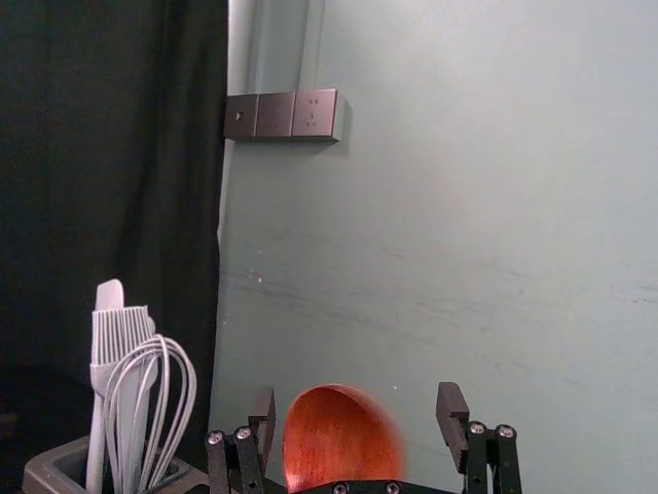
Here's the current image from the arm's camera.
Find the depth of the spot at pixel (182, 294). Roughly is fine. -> 34 inches
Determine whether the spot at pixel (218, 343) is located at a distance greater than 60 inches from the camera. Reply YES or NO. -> NO
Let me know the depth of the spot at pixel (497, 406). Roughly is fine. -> 25 inches
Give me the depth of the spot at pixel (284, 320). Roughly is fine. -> 33 inches
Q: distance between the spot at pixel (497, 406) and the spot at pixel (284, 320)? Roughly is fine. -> 16 inches
